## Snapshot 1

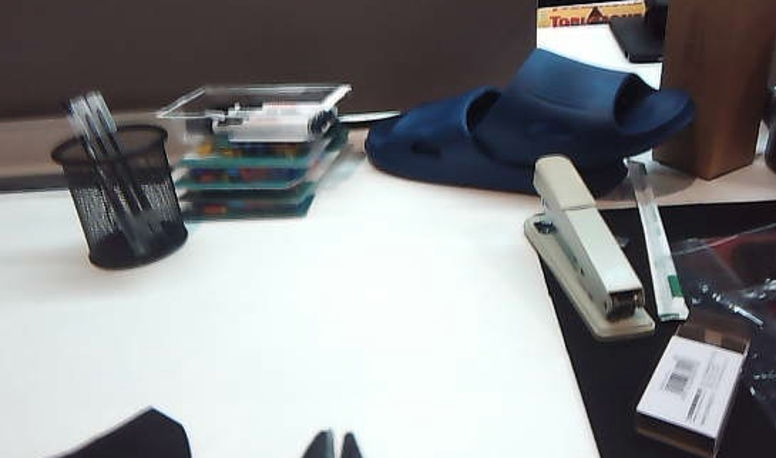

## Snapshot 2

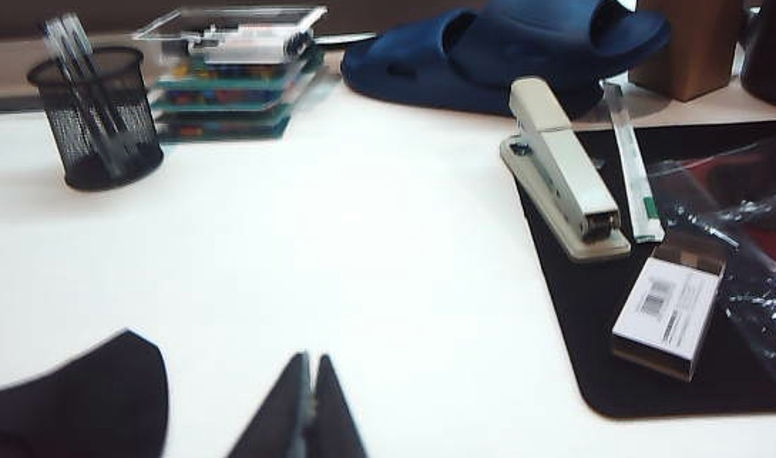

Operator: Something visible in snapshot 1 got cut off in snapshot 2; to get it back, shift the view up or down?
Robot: up
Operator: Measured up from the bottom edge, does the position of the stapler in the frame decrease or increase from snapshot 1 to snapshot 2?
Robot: increase
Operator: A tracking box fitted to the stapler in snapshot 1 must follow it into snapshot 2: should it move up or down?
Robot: up
